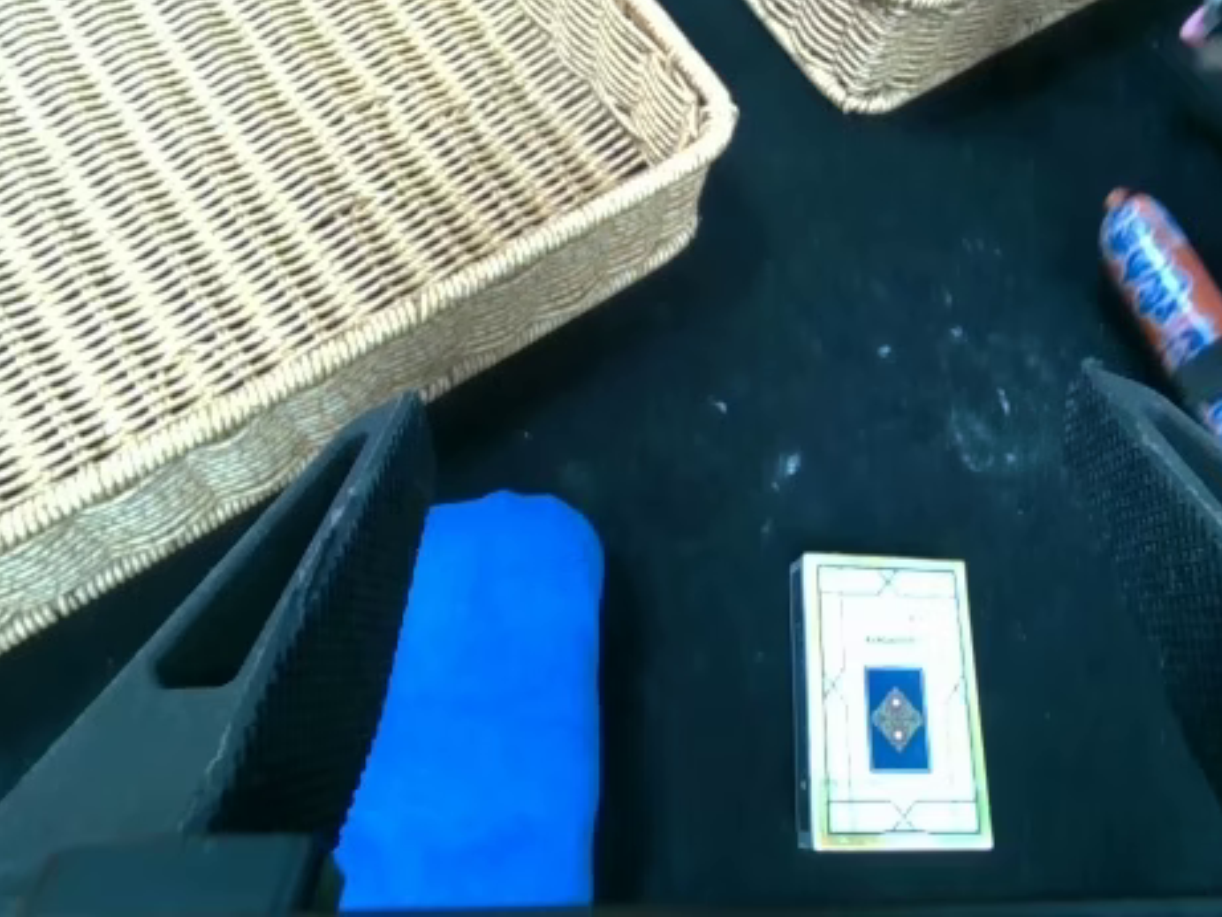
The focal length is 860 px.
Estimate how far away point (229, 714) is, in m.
0.071
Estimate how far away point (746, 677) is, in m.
0.296
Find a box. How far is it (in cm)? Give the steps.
Position in the image: (891, 788)
Edges: (887, 558), (896, 849)
Size in pixels = sqrt((896 - 887)^2 + (849 - 558)^2) = 291 px
Physical size ≈ 9.4 cm
Distance = focal length * physical size / size in pixels = 860 * 9.4 / 291 = 27.8 cm
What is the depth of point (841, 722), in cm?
27.9
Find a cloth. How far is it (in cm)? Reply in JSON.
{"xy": [467, 836], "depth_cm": 22.2}
